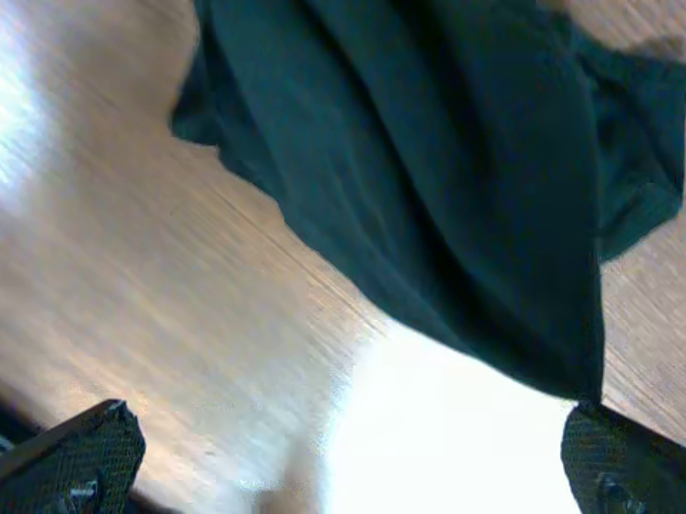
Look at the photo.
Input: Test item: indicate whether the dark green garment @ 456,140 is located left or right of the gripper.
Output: right
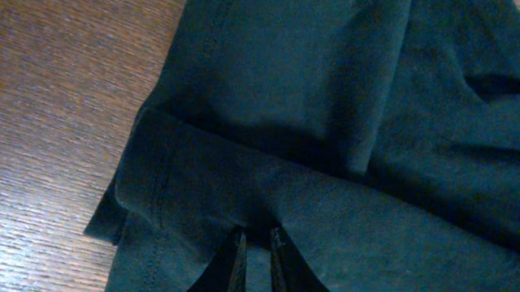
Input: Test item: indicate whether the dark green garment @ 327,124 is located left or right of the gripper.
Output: right
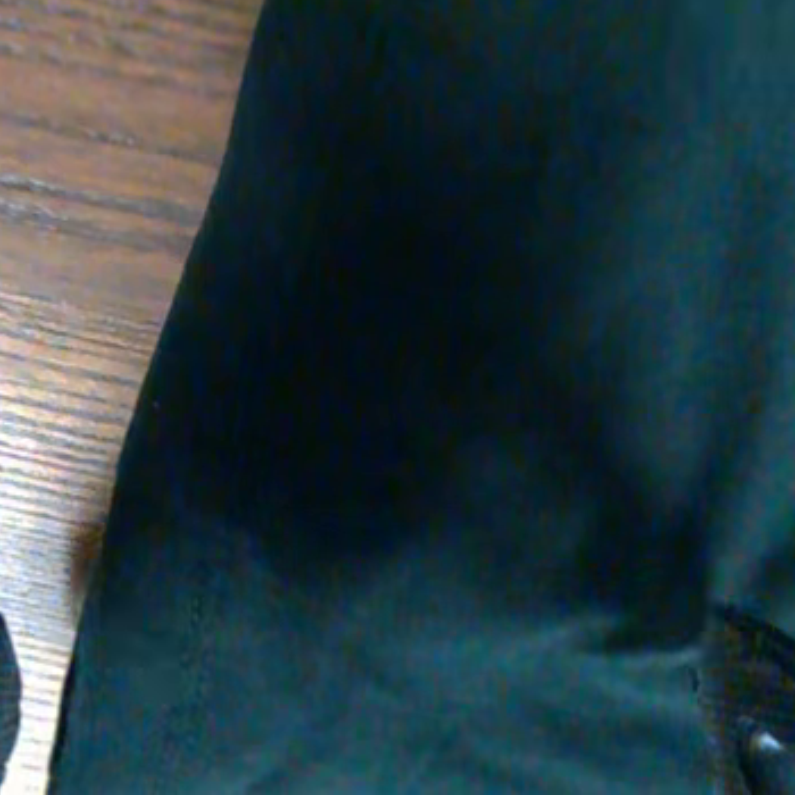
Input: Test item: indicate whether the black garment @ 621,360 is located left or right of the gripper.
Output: right
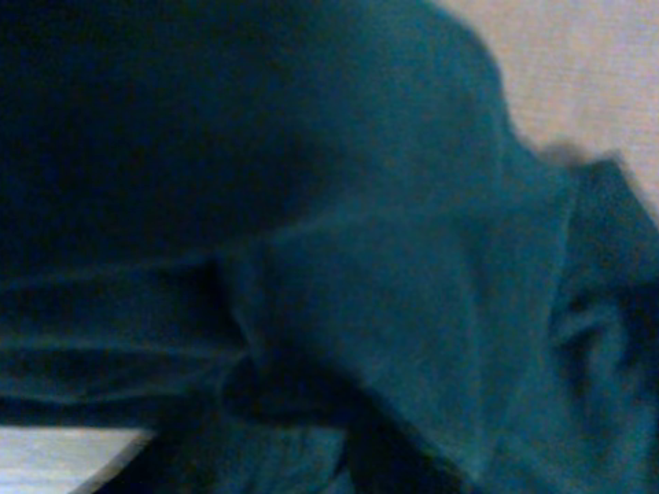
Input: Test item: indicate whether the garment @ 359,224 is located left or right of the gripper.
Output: right
